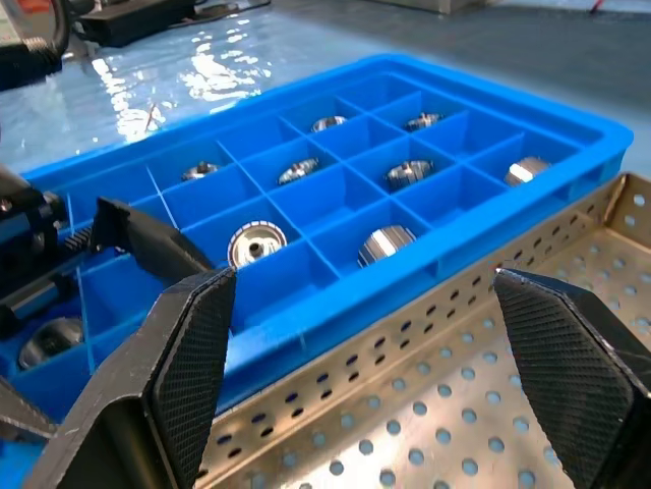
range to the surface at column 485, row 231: 6.8 inches
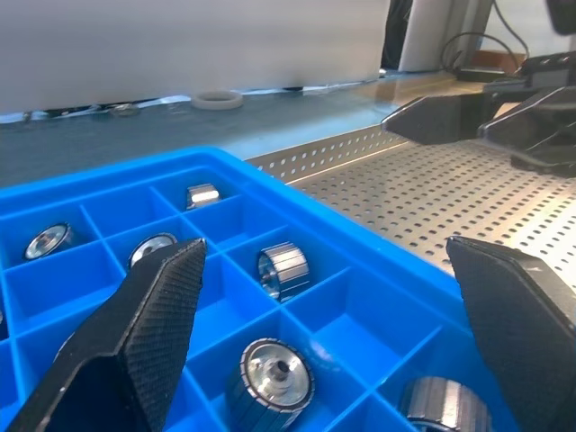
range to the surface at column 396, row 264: 7.0 inches
